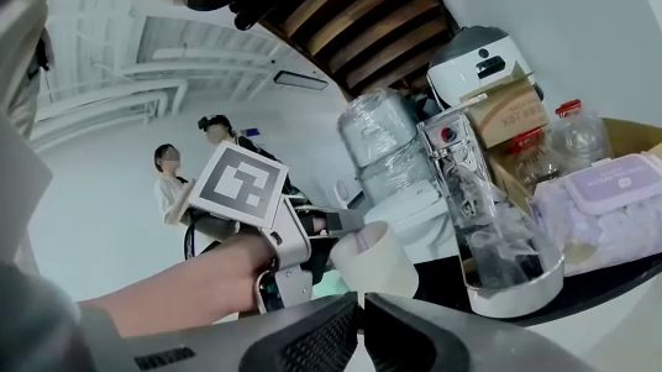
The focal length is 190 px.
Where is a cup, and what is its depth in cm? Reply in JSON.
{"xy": [377, 261], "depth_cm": 19.6}
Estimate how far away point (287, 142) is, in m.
2.743
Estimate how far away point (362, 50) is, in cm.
152.1
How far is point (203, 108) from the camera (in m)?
1.754
